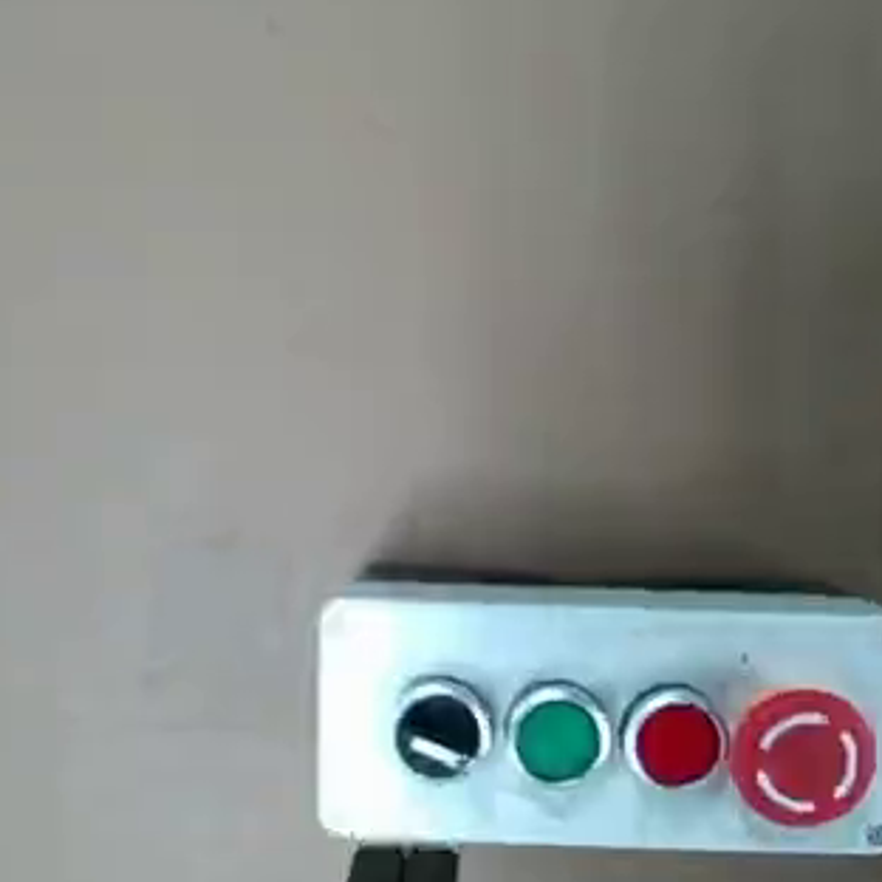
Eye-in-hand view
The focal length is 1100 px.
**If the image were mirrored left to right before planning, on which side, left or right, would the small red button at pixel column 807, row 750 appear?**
left

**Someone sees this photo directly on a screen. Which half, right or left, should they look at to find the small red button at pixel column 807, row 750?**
right

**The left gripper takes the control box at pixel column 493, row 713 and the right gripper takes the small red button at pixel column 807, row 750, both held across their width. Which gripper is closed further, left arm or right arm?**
right arm

